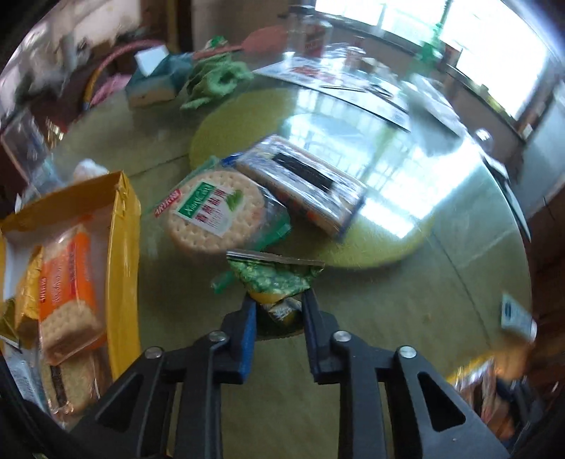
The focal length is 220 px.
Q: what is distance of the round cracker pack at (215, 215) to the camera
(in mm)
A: 151
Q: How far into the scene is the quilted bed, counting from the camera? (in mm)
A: Not in the image.
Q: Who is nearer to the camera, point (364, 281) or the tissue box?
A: point (364, 281)
